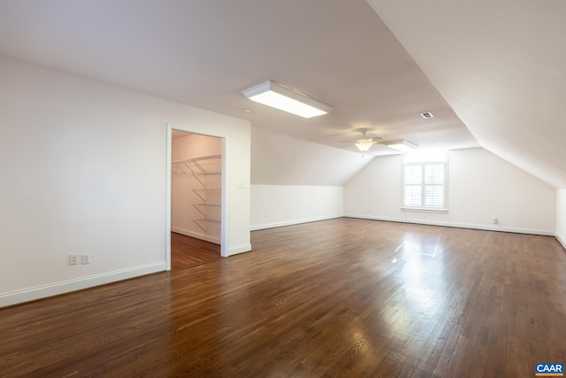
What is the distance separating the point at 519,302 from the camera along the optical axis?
2.85 meters

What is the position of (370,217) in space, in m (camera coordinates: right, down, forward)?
(3.39, 1.09, 9.80)

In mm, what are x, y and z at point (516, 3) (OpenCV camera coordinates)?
(885, -699, 962)

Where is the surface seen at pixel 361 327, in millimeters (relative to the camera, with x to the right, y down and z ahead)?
(713, 1257, 2316)

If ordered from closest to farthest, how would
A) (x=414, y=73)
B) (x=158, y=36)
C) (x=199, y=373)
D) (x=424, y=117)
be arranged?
(x=199, y=373) → (x=158, y=36) → (x=414, y=73) → (x=424, y=117)

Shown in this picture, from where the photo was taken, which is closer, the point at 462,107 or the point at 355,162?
the point at 462,107

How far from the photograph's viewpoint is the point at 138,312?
259 cm

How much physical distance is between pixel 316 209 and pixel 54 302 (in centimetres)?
754

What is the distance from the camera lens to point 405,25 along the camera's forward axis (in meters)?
1.70

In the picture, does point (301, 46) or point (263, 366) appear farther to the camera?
point (301, 46)

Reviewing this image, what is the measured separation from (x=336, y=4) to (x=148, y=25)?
1.45 m

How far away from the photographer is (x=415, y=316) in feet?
8.25

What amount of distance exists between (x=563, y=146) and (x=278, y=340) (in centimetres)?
332

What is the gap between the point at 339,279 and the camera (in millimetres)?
3525

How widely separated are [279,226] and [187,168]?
318cm

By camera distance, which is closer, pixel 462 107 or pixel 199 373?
pixel 199 373

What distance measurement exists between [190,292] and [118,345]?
41.3 inches

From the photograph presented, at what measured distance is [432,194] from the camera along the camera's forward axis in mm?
8438

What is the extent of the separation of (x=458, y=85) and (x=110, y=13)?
3.01 metres

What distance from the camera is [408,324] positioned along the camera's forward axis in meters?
2.36

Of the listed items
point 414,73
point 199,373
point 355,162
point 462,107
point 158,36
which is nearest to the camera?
point 199,373

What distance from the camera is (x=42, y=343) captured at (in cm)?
205

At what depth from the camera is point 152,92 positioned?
3.49 m
